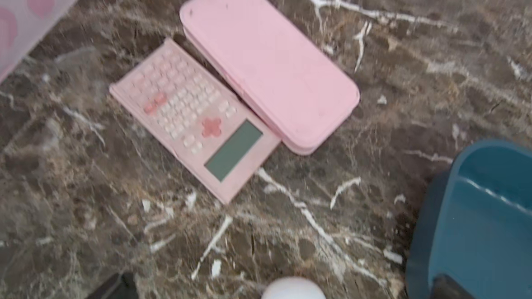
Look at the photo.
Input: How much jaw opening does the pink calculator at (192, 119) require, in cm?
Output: 8.0 centimetres.
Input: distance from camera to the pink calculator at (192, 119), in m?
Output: 0.294 metres.
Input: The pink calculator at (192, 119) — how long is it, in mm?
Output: 159 millimetres.
